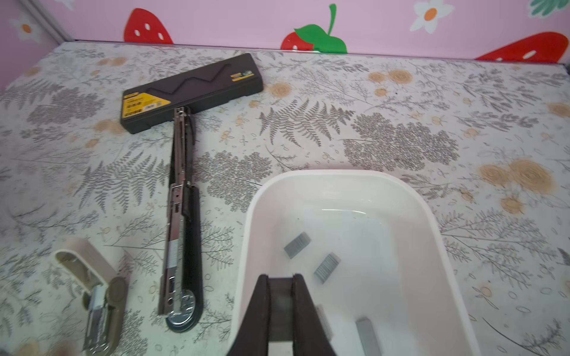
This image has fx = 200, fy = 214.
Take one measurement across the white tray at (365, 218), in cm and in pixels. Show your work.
Actual span ≈ 16.1 cm
Edge pixels: (240, 262), (449, 262)
Apparent span = 449 - 240 = 209 px
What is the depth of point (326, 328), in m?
0.189
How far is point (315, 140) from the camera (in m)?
0.306
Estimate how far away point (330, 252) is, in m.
0.222
